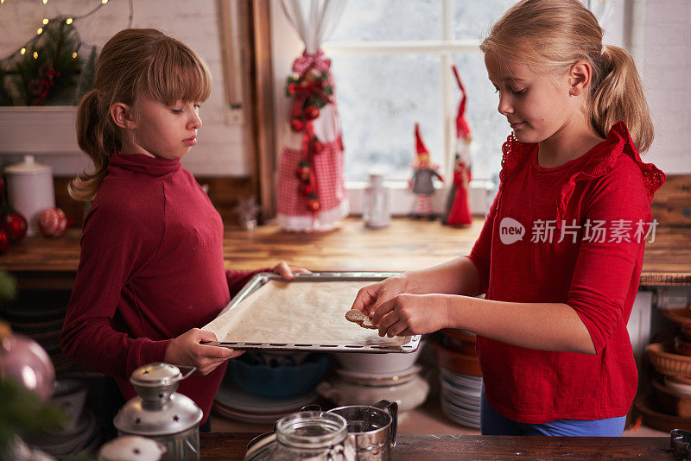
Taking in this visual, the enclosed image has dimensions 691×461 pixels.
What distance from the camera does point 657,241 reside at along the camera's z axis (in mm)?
2404

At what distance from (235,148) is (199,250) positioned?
1.41 meters

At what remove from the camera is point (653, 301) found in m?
2.43

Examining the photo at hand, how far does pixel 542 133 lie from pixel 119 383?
1.00 metres

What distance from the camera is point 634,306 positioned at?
2.31 metres

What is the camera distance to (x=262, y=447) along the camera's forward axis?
0.81m

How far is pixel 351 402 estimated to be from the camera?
238 cm

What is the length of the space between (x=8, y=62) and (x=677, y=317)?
2792 millimetres

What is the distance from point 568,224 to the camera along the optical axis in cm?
114

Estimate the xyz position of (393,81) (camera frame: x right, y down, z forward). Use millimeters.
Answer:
(215, -669, 2877)

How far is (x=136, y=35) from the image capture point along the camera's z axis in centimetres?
136

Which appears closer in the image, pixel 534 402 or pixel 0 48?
pixel 534 402

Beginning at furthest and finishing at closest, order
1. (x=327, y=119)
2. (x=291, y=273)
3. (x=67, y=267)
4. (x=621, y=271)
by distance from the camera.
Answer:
(x=327, y=119) > (x=67, y=267) > (x=291, y=273) > (x=621, y=271)

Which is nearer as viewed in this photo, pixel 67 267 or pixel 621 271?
pixel 621 271

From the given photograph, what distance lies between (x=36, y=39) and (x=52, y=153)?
47 cm

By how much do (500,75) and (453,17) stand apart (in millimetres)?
1769

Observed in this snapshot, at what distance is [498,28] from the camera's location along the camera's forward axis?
1167 mm

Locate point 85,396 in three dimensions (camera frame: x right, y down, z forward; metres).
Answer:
(-0.95, 0.61, 2.35)

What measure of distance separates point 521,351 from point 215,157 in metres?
1.86

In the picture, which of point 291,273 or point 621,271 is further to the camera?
point 291,273

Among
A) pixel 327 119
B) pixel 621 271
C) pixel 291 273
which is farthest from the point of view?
pixel 327 119

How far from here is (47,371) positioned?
23.2 inches

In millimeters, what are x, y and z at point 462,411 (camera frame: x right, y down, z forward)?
(432, 668, 2363)
